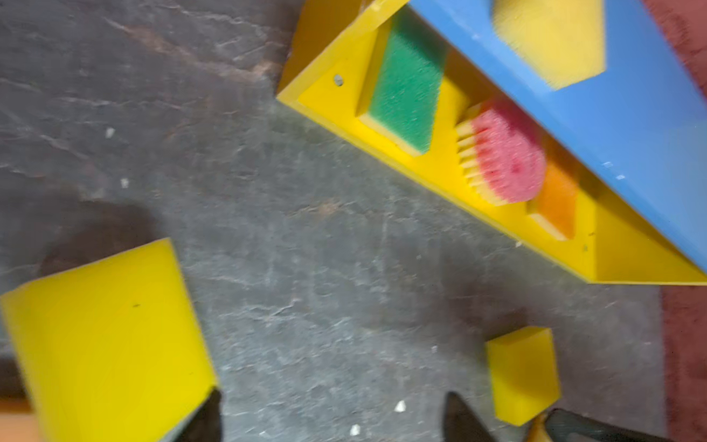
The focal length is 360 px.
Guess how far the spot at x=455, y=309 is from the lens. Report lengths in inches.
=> 14.6 inches
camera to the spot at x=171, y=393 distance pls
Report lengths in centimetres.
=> 18.5 centimetres
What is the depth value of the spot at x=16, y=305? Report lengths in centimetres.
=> 14.0 centimetres
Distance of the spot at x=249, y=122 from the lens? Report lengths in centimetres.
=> 26.1 centimetres
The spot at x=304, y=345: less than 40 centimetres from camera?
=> yes
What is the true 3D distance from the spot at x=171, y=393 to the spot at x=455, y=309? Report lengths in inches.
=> 10.6 inches
